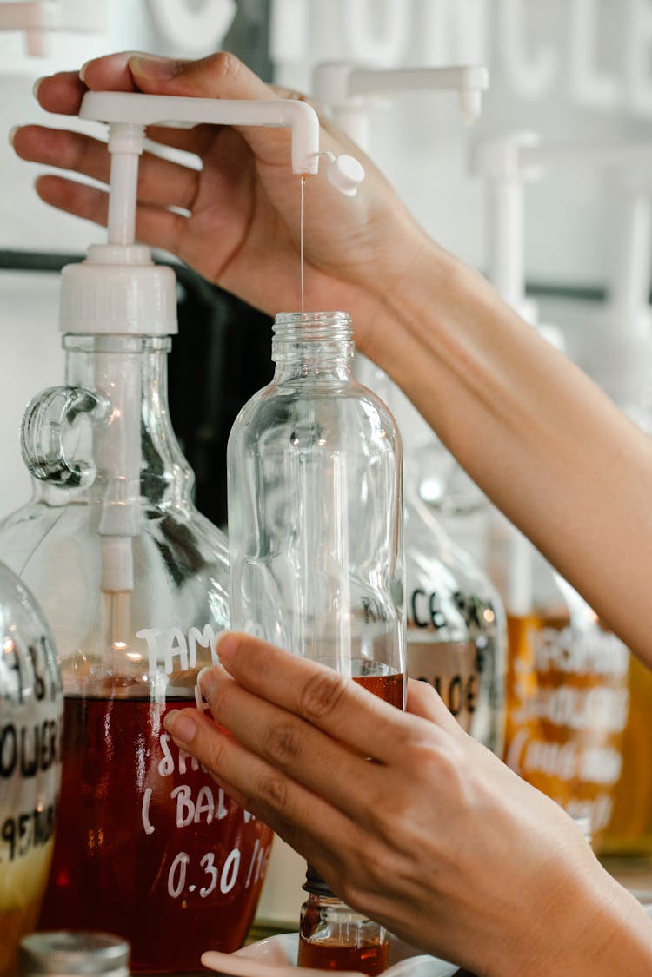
Operator: length the white pump nozzle near (212, 115) please
Robot: Somewhere around 9.2 cm.
Operator: I'd like to know the width of the white plastic cap near (118, 294).
Robot: Around 4.6 cm, I'd say.
